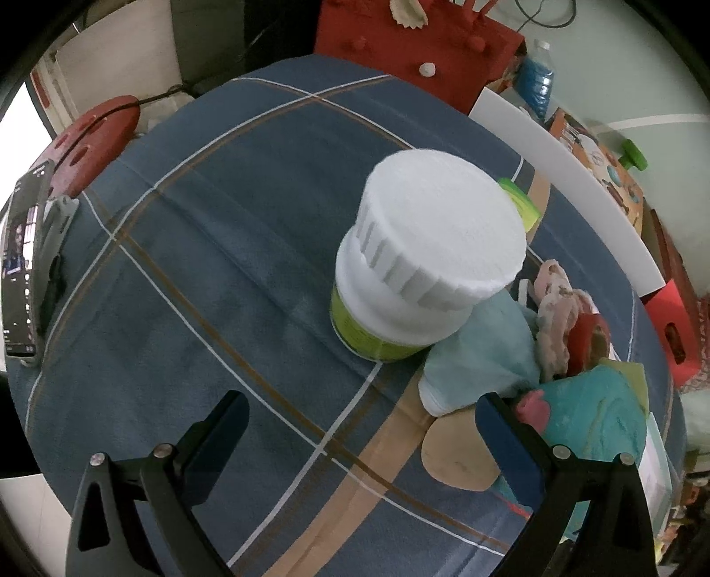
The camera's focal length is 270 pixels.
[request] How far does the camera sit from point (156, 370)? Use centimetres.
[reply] approximately 12.3 centimetres
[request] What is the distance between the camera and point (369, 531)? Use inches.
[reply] approximately 4.7 inches
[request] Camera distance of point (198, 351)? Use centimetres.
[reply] approximately 13.2 centimetres
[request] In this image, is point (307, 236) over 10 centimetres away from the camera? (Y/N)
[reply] Y
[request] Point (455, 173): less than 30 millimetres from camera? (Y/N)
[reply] N
